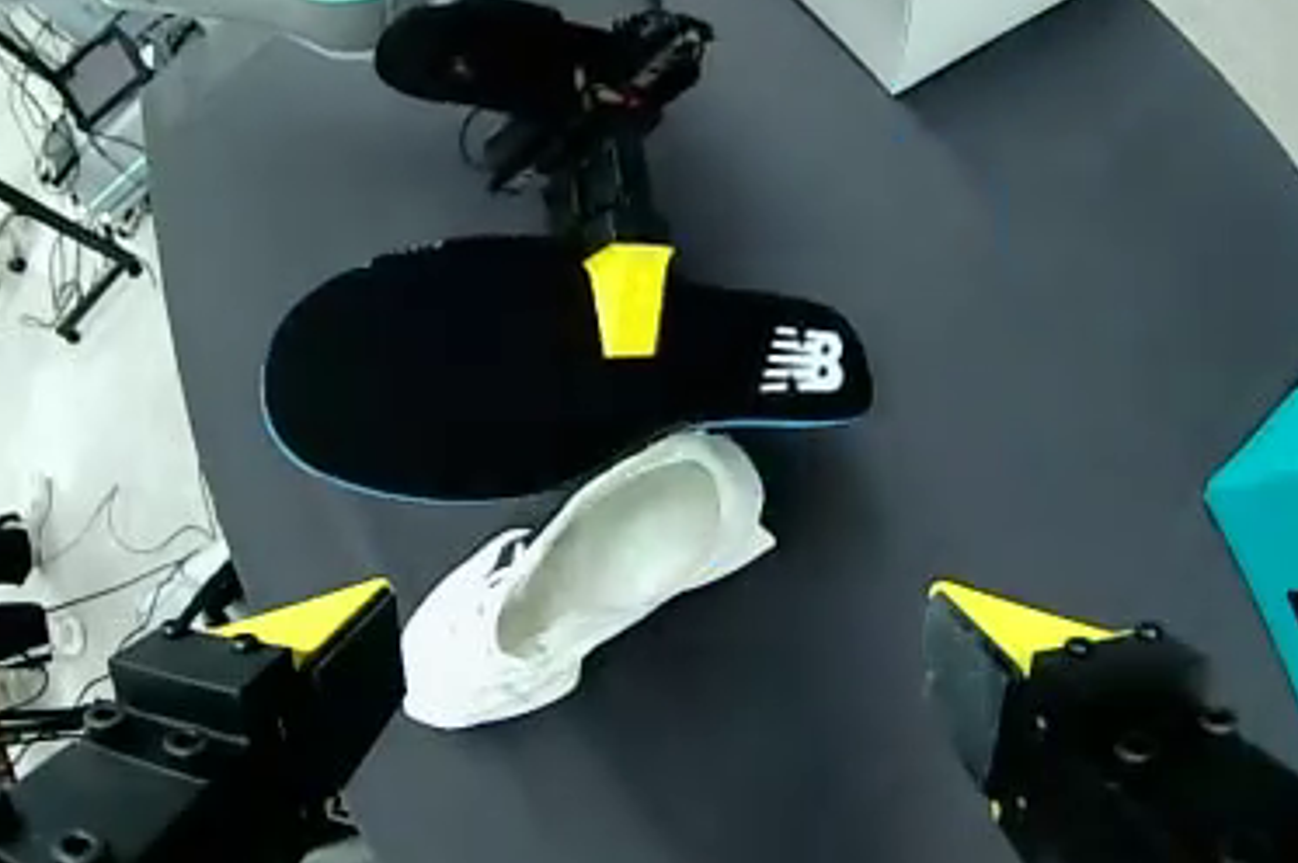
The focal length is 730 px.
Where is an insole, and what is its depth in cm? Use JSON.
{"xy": [429, 377], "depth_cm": 21.2}
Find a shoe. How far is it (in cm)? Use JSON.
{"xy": [655, 527], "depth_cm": 41.8}
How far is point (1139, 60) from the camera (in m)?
0.524
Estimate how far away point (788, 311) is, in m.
0.318
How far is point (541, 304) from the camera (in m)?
0.244
